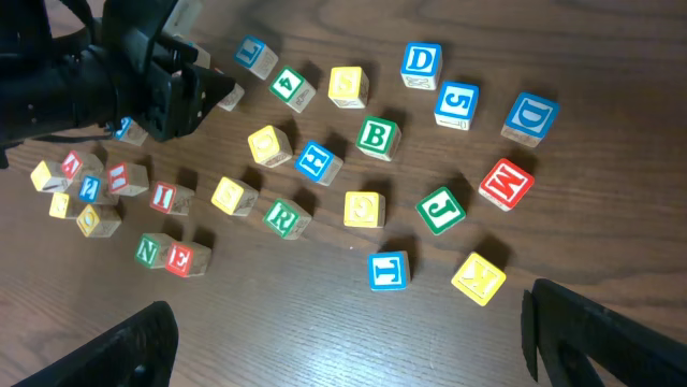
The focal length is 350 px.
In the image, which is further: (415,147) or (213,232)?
(213,232)

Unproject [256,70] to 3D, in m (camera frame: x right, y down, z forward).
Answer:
(-0.090, -0.130, 0.372)

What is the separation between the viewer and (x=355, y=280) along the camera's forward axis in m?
0.329

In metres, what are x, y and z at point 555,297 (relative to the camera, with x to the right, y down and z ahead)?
(0.051, 0.025, 0.081)

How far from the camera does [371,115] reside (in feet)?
1.130

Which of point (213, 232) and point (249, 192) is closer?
point (249, 192)

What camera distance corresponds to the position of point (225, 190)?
35.4cm

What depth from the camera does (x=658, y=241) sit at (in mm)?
257

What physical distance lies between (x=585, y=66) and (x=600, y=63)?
0.42 inches

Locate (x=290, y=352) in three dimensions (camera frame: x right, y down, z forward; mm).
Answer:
(-49, 157, 342)

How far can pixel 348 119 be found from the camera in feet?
1.155

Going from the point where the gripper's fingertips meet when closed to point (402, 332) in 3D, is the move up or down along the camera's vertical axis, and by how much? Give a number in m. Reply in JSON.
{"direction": "down", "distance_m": 0.090}

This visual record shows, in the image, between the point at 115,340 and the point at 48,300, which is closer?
the point at 115,340

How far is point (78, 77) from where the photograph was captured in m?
0.248

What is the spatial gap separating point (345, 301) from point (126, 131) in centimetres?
32.4

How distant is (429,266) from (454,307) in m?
0.040

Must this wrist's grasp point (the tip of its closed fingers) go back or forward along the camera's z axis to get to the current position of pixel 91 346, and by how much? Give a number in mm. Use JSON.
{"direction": "back", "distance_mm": 25}

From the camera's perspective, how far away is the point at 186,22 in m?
0.275

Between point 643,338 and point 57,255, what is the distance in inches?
23.72

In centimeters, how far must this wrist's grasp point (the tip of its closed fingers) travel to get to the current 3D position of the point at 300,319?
26.7

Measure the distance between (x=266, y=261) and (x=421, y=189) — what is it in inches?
6.83

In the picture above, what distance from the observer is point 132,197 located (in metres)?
0.436

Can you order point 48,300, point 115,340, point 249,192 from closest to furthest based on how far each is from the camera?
point 115,340, point 249,192, point 48,300

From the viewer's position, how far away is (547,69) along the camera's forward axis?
0.297m

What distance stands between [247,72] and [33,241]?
39.7cm

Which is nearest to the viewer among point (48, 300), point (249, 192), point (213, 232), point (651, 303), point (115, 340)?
point (115, 340)

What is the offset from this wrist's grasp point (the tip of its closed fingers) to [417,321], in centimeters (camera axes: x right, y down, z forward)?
(6.8, 8.0, 21.1)
